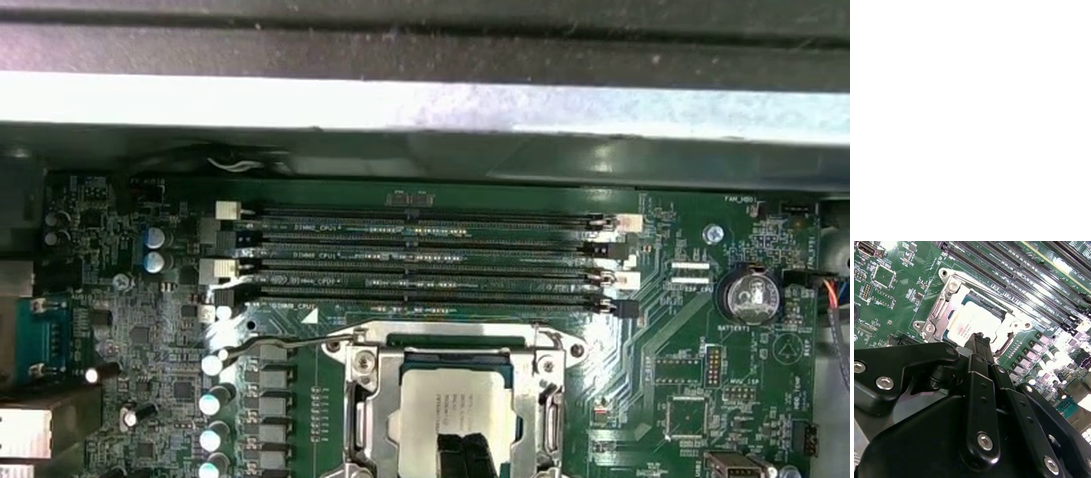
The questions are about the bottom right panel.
Not the pixel distance, the real one: how far is pixel (928, 414) from the cpu cover located at (948, 295)?
[1] 13.0 cm
[2] 19.9 cm
[1] 13.0 cm
Estimate depth: pixel (928, 414).
[1] 4.2 cm
[2] 7.2 cm
[2] 7.2 cm
Can you estimate how far pixel (870, 323) is from pixel (1059, 383)?
[1] 4.9 cm
[2] 2.3 cm
[3] 10.4 cm
[4] 22.0 cm
[4] 22.0 cm
Seen from the camera, which is farther off, pixel (1072, 422) or the cpu cover located at (948, 295)?
[1] the cpu cover located at (948, 295)
[2] pixel (1072, 422)
[2] pixel (1072, 422)
Using depth, how far is pixel (1072, 422) from pixel (1009, 266)?
[1] 19.1 cm
[2] 9.6 cm
[1] 19.1 cm
Check if pixel (964, 257) is closer to camera than pixel (870, 323).
[1] Yes
[2] No
[1] Yes
From the camera, how far is pixel (1013, 368)?
[1] 21.7 cm
[2] 4.7 cm
[3] 10.1 cm
[4] 46.6 cm
[1] 21.7 cm
When you look at this photo, can you tell me which of the two, pixel (1009, 266) or pixel (1059, 383), is positioned farther away from the camera that took it?
[1] pixel (1009, 266)
[2] pixel (1059, 383)
[2] pixel (1059, 383)
